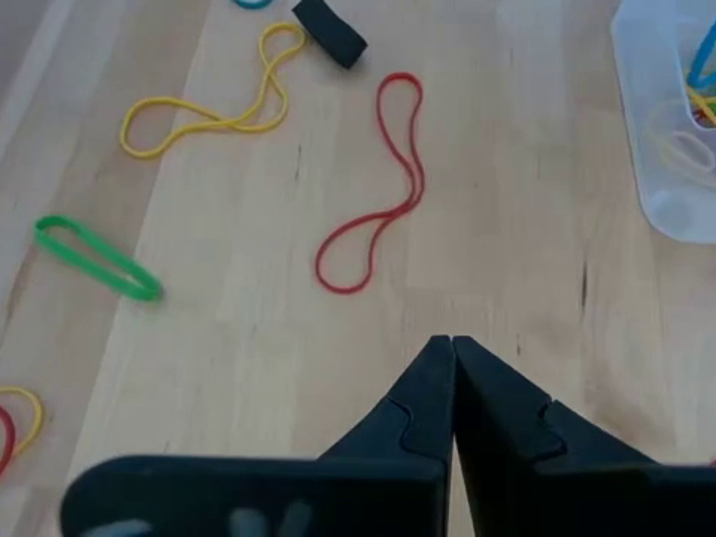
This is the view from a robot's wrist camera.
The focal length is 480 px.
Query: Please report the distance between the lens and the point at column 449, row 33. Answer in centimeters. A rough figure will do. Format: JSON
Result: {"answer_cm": 32}
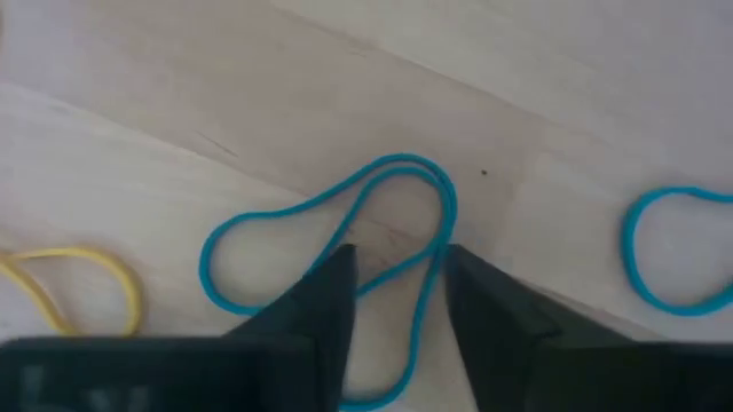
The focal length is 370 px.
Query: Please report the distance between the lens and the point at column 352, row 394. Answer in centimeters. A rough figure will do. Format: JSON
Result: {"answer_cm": 9}
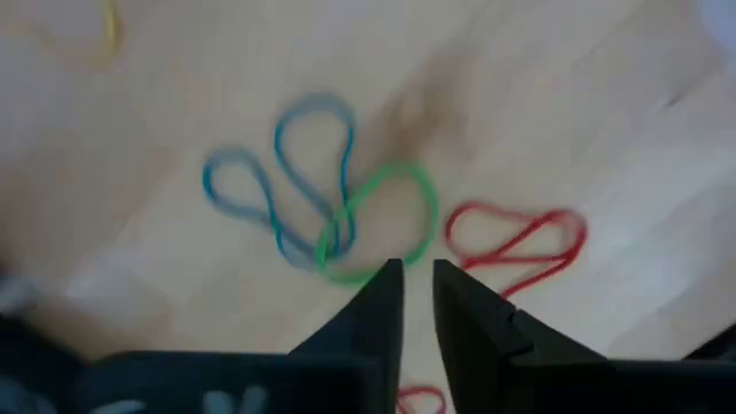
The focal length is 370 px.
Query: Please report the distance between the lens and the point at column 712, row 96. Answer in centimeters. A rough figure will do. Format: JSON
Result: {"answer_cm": 17}
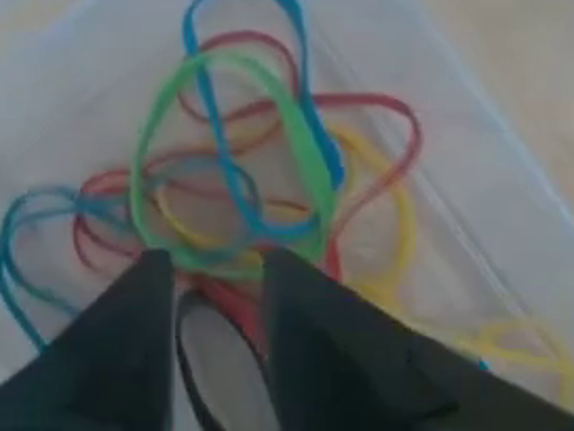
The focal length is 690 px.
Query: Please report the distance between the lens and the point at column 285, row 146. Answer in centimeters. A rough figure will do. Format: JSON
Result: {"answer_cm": 19}
